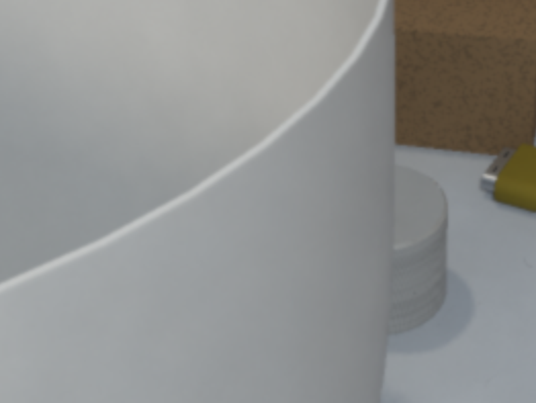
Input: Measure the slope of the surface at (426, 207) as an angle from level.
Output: about 0 deg
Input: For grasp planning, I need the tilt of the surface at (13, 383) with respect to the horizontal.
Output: about 90 deg
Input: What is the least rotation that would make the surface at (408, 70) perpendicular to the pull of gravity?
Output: about 90 deg
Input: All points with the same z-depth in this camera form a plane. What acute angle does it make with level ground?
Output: about 53 deg
